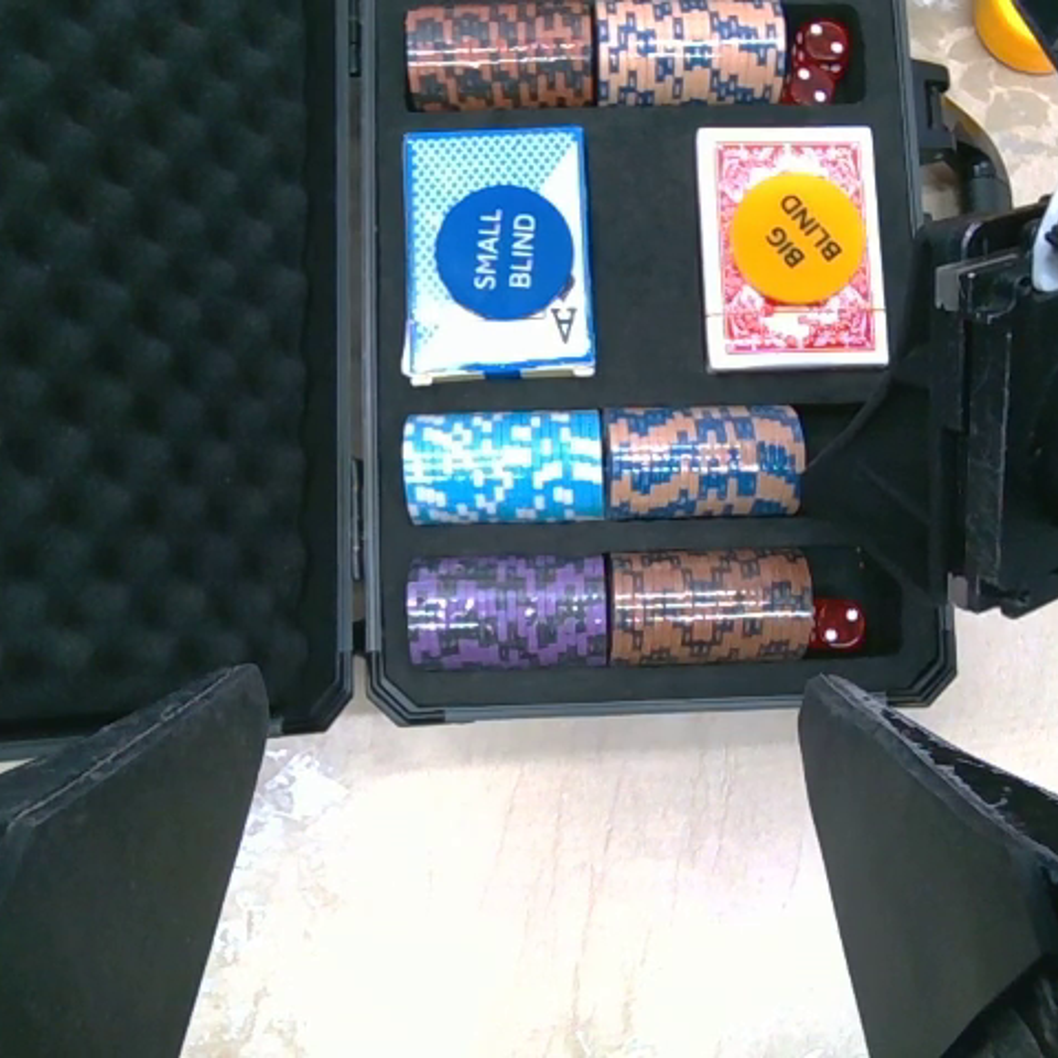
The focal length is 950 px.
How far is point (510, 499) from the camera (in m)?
0.33
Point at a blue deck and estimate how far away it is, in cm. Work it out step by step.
Position in the image: (481, 342)
Edge pixels: (488, 134), (499, 376)
Size in pixels = √((499 − 488)² + (376 − 134)²) = 242 px
Actual size ≈ 9.0 cm
Distance = focal length × actual size / size in pixels = 950 × 9.0 / 242 = 35.3 cm
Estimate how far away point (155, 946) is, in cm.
10.8
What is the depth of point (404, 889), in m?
0.38
